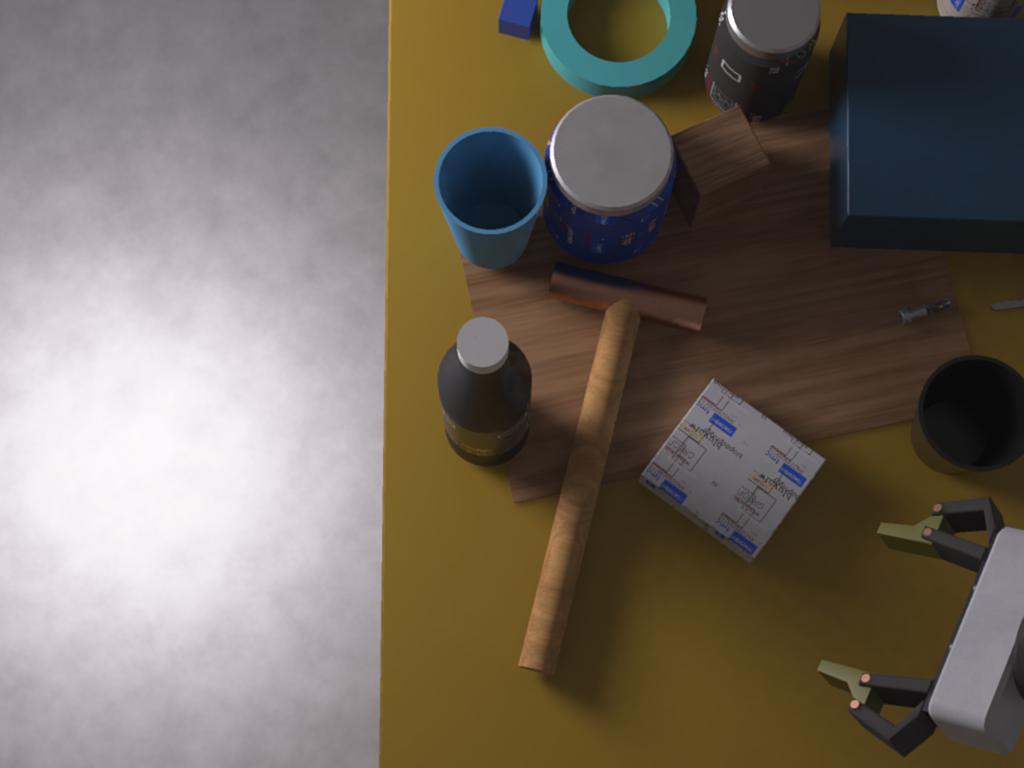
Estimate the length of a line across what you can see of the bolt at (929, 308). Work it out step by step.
Physical span ~ 3.9 cm
Opposite edges: (899, 319), (949, 302)
Span in the image = sqrt((949 - 899)**2 + (319 - 302)**2) = 53 px
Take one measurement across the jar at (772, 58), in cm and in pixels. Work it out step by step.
Physical span ~ 6.6 cm
Opposite edges: (713, 42), (805, 67)
Span in the image = sqrt((805 - 713)**2 + (67 - 42)**2) = 95 px
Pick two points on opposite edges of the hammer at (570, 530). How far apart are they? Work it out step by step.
Physical span ~ 28.2 cm
Opposite edges: (537, 671), (631, 279)
Span in the image = sqrt((631 - 537)**2 + (671 - 279)**2) = 403 px
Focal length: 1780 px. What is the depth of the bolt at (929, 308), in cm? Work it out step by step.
Depth = focal length * physical span / span in the image = 1780 * 3.9 / 53 = 131.0 cm
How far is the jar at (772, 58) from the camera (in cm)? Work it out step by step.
Depth = focal length * physical span / span in the image = 1780 * 6.6 / 95 = 123.7 cm
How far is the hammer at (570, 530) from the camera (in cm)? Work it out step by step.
Depth = focal length * physical span / span in the image = 1780 * 28.2 / 403 = 124.6 cm
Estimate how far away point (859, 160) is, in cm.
123.0
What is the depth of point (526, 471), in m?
1.252
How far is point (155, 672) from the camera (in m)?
2.089
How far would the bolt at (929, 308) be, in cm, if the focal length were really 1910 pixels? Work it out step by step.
Depth = focal length * physical span / span in the image = 1910 * 3.9 / 53 = 140.5 cm
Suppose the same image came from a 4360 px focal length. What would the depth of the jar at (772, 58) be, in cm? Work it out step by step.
Depth = focal length * physical span / span in the image = 4360 * 6.6 / 95 = 302.9 cm
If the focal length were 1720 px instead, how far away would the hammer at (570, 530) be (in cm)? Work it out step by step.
Depth = focal length * physical span / span in the image = 1720 * 28.2 / 403 = 120.4 cm
